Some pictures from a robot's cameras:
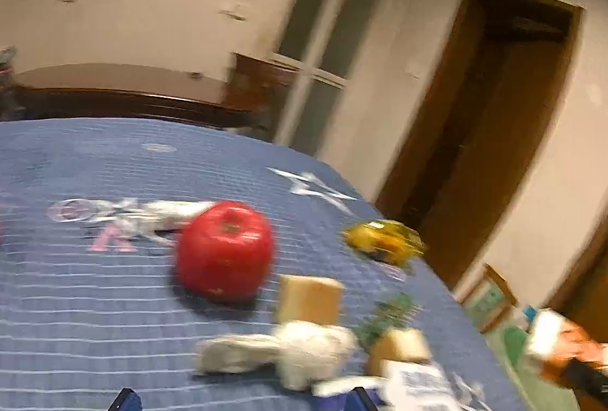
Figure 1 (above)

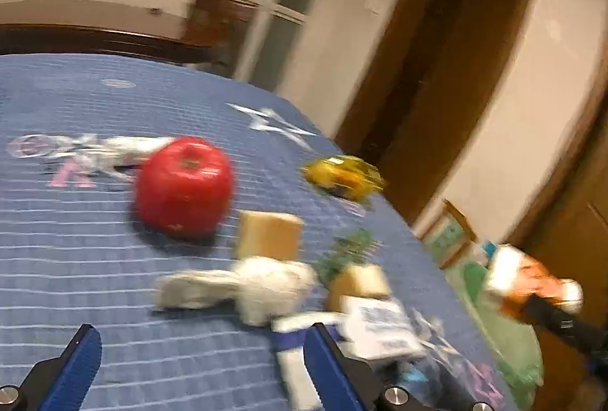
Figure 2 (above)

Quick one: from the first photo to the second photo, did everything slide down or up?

up

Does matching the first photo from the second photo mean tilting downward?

no

